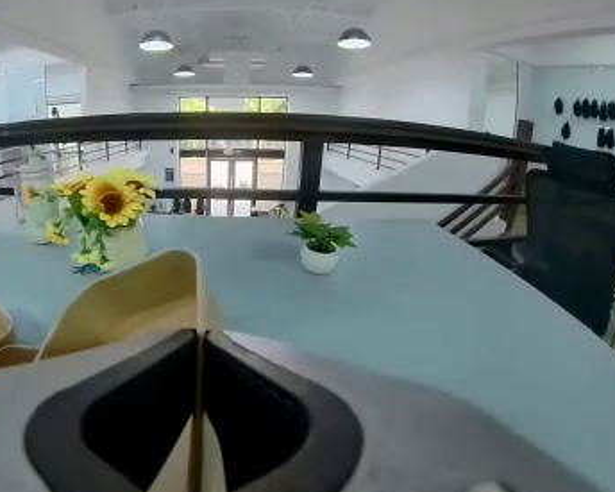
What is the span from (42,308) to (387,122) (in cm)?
92.7

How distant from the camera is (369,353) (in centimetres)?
34.0

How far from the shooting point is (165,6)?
2.979 m

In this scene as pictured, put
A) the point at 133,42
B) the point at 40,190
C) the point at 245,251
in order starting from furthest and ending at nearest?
1. the point at 133,42
2. the point at 245,251
3. the point at 40,190

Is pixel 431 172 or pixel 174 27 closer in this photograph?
pixel 431 172

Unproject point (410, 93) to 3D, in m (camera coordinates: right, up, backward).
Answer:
(1.950, 2.516, -4.511)

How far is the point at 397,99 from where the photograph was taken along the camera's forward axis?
475.1 cm

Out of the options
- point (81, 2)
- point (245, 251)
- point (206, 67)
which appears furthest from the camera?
point (206, 67)

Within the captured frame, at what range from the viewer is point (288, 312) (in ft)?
1.259

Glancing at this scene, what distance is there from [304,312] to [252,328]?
0.267 ft

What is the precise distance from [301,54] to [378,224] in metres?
5.791

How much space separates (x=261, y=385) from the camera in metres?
0.079

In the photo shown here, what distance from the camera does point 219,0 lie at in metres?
3.240

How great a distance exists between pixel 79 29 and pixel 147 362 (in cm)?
519.7

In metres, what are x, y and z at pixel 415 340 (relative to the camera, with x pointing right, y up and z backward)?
(0.144, -0.123, -0.371)

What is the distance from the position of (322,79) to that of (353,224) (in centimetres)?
611.3

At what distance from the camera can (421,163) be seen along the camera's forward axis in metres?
2.584

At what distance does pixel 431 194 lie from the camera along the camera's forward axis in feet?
3.301

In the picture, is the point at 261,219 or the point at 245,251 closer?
the point at 245,251

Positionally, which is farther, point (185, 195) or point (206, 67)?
point (206, 67)

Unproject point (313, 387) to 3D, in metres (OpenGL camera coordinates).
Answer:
(0.004, -0.039, -0.077)

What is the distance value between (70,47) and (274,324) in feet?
16.217

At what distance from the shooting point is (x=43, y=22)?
63.56 inches
